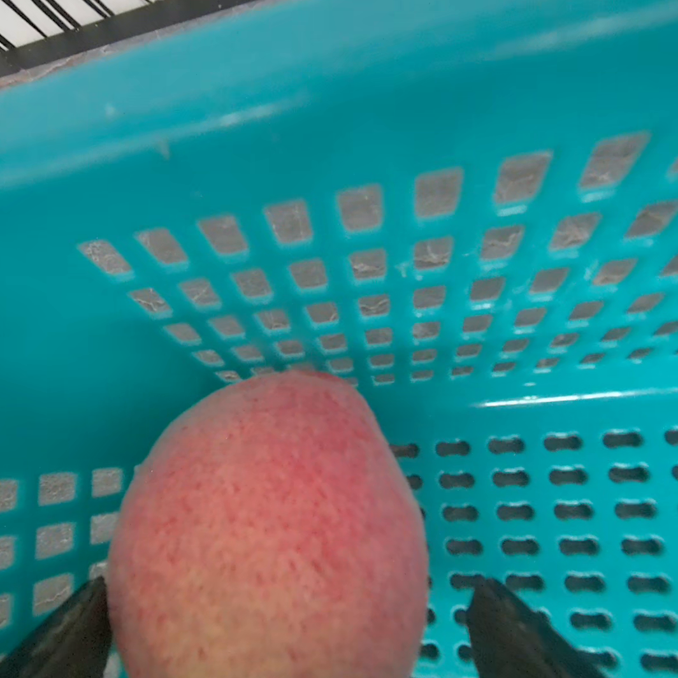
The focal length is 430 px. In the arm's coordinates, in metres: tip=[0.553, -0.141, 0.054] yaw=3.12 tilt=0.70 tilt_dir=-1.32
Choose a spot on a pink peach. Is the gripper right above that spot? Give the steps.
Pink peach: at (268, 554)
Going straight down, the gripper lands at: (287, 599)
Offset right in the image: about 0.003 m
Offset up in the image: about 0.015 m
Image right, in the arm's axes = (cos(yaw), sin(yaw)) = (cos(3.12), sin(3.12)) = (-1.000, 0.022)
Image up, in the arm's axes = (-sin(yaw), cos(yaw)) = (-0.022, -1.000)
Move = offset right * image right + offset up * image up = 0.003 * (-1.000, 0.022) + 0.015 * (-0.022, -1.000) = (-0.003, -0.015) m
Goal = tip + move = (0.553, -0.141) + (-0.003, -0.015) = (0.550, -0.156) m
Length of the move = sqrt((-0.003)^2 + (-0.015)^2) = 0.015 m
Lined up (within 0.02 m)? 0.015 < 0.02, so yes
